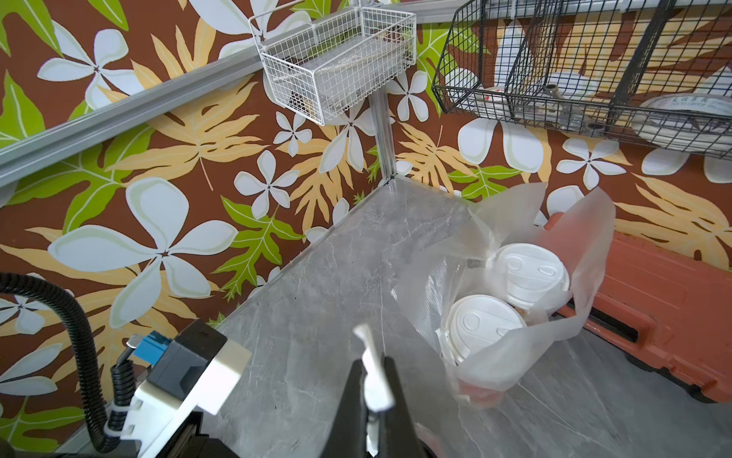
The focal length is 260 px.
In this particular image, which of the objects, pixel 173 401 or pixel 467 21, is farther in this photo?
pixel 467 21

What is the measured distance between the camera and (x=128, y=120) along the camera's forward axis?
1.179 ft

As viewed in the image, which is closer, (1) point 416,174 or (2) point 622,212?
(2) point 622,212

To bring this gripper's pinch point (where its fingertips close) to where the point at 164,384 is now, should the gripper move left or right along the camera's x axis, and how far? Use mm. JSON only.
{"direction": "left", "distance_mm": 117}

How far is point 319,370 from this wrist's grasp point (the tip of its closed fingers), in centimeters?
42.8

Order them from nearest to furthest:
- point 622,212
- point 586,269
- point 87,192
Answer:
point 586,269, point 87,192, point 622,212

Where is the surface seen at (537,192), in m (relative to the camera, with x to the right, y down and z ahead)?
(0.195, -0.038, 0.289)

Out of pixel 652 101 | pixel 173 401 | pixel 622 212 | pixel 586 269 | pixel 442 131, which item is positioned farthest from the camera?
pixel 442 131

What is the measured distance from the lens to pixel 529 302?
0.301 meters

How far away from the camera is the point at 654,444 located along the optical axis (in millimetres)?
323

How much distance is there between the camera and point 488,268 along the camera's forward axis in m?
0.296

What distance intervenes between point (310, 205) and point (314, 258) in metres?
0.136

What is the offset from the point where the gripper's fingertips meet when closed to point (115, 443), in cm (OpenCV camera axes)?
(-15.8, 7.6, 6.7)

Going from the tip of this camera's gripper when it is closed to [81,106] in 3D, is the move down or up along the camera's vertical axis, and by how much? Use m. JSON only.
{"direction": "up", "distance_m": 0.203}

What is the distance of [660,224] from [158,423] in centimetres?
69.5

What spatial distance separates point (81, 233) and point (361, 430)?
0.540m

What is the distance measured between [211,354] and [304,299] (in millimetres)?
436

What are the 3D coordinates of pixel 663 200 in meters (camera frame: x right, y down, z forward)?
(0.483, -0.042, 0.413)

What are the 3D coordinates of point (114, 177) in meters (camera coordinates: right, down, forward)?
(-0.384, -0.073, 0.393)

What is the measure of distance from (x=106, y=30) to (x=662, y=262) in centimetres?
86.8

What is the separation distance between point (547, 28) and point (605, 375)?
1.600 feet

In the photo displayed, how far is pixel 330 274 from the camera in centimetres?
61.0

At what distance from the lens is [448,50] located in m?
0.513

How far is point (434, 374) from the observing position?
426mm

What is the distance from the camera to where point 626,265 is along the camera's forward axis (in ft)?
1.375

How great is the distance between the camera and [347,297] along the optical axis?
1.835 ft

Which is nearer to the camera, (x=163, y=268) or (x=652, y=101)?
(x=652, y=101)
